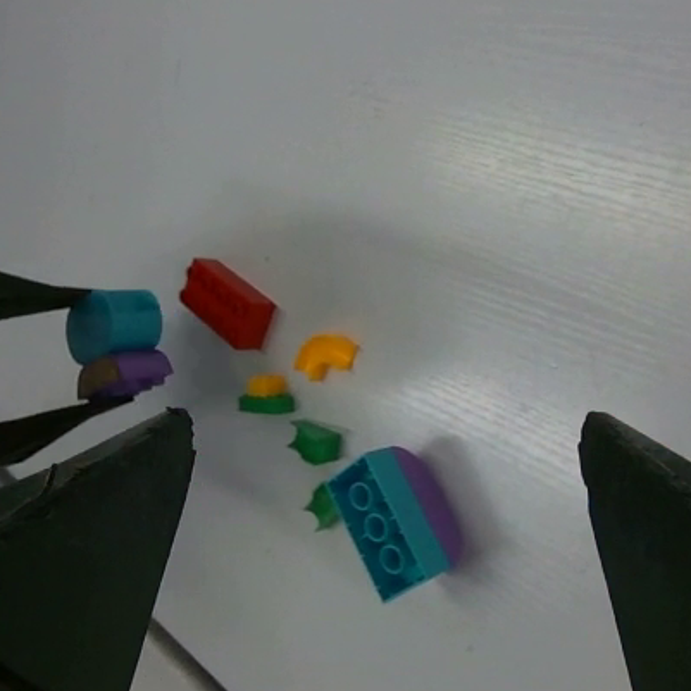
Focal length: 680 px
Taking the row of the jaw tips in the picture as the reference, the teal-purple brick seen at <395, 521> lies below it.
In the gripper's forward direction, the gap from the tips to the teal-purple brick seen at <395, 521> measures 5.5 centimeters.
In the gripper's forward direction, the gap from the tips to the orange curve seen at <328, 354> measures 15.3 centimeters.
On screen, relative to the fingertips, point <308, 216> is higher.
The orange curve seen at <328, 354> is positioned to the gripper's left.
